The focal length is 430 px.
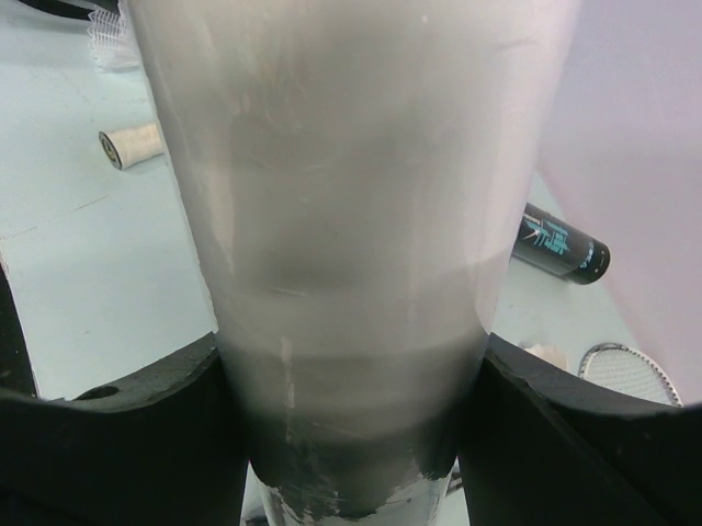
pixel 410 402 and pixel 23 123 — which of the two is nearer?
pixel 410 402

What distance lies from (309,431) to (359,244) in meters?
0.043

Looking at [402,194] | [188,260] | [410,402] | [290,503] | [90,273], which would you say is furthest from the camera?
[188,260]

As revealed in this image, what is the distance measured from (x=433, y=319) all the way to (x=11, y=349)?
11.93 inches

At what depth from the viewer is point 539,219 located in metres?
0.521

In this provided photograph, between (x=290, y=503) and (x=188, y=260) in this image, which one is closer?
(x=290, y=503)

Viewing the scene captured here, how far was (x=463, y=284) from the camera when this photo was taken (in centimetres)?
7.3

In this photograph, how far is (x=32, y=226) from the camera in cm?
29.9

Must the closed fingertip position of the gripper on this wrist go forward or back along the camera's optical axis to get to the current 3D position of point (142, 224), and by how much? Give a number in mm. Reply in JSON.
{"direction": "forward", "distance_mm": 189}

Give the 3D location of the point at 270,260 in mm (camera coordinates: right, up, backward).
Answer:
(-13, 1, -65)

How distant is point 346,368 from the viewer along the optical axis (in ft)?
0.245

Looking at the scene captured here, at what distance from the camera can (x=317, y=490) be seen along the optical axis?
94 millimetres

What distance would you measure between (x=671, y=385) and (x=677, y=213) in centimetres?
25.8

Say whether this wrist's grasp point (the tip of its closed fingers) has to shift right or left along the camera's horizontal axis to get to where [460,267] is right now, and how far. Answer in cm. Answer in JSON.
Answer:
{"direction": "right", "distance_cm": 1.8}

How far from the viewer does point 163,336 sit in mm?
313

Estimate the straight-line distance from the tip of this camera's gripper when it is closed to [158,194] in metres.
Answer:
0.273

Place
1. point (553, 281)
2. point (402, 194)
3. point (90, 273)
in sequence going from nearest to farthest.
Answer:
point (402, 194), point (90, 273), point (553, 281)

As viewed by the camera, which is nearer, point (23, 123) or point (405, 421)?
point (405, 421)

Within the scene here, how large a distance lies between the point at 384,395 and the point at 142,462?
0.041 meters

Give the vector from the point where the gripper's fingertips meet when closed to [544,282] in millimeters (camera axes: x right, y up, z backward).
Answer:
(259, -6, -435)

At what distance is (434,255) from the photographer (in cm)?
6.6

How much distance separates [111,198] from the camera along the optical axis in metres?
0.334

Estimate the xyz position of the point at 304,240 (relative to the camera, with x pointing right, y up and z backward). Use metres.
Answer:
(-0.007, 0.004, -0.062)

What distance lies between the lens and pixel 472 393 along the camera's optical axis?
10.3cm

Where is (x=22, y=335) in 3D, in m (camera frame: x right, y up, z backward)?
(-0.214, -0.045, -0.272)

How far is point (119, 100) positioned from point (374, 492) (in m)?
0.397

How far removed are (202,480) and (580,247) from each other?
56.7cm
